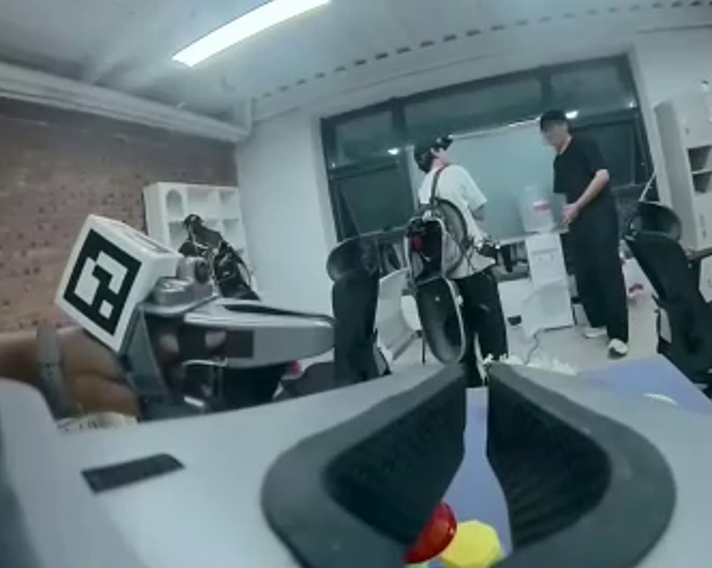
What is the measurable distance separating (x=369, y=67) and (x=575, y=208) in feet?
8.42

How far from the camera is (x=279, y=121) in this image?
363.1 cm

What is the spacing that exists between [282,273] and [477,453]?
3554 millimetres

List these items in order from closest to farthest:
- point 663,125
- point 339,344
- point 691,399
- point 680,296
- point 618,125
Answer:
point 691,399 < point 680,296 < point 339,344 < point 663,125 < point 618,125

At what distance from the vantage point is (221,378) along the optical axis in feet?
0.75

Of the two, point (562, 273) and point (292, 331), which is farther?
point (562, 273)

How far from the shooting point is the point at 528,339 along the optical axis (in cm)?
246.8

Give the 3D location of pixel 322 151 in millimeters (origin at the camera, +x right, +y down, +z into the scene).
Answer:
(-447, -1505, 3682)

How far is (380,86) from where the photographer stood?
3.06m

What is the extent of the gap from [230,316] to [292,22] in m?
2.87

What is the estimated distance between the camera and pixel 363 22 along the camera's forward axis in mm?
2221

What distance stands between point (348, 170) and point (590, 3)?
3.13m

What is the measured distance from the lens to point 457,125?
3041mm

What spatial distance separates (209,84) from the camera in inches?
119.89

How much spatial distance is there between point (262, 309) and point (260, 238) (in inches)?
151.68

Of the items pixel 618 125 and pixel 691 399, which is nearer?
pixel 691 399

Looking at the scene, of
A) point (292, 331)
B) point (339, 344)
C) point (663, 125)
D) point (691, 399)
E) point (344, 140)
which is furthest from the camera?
point (344, 140)

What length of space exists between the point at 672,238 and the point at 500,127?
259.5 cm

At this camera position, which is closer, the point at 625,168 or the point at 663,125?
the point at 663,125

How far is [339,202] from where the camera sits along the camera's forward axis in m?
3.80

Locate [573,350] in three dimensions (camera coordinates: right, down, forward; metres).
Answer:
(1.534, 0.570, 2.037)

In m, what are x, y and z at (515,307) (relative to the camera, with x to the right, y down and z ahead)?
(1.445, 0.269, 2.784)

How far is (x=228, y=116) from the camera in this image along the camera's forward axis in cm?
371.0
